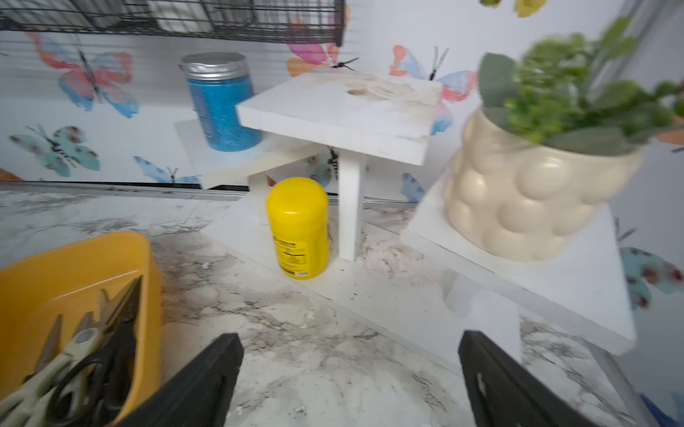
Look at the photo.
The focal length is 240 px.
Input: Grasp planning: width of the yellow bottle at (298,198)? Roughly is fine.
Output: about 64 millimeters
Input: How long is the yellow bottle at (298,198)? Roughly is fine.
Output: about 124 millimeters
